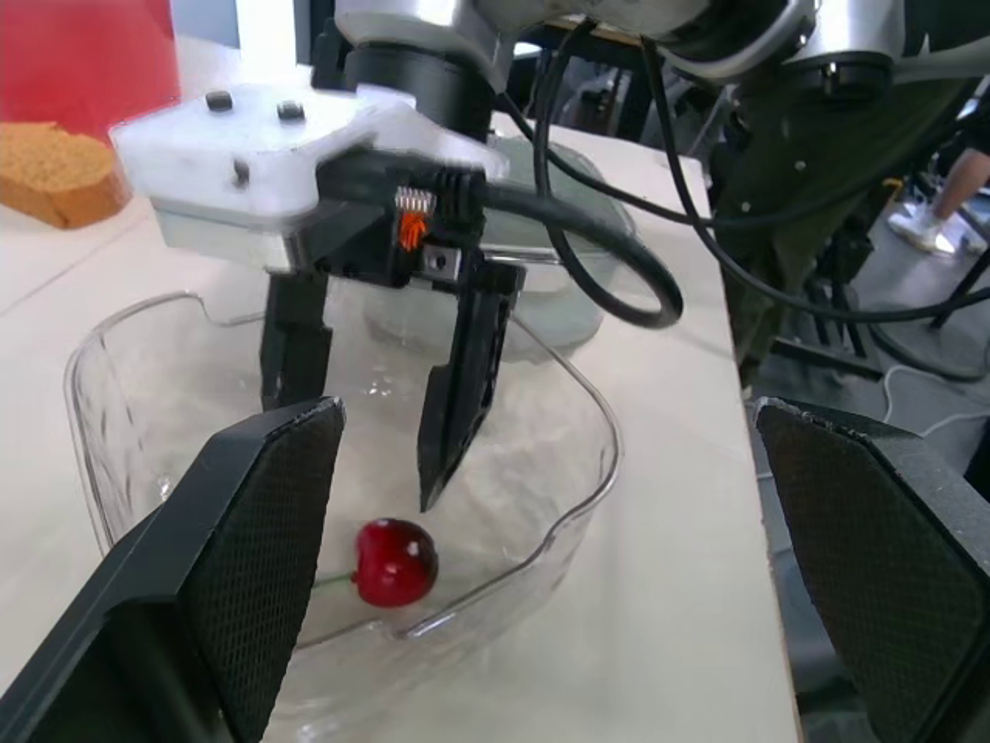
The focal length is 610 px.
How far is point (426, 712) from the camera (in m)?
0.200
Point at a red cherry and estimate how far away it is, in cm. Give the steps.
Pixel: (393, 576)
Edge pixels: (390, 606), (401, 520)
Size in pixels = √((401 − 390)² + (606 − 520)²) = 87 px
Actual size ≈ 3.0 cm
Depth = focal length × actual size ÷ size in pixels = 610 × 3.0 ÷ 87 = 21.0 cm
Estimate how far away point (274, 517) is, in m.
0.073
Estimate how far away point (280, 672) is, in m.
0.074
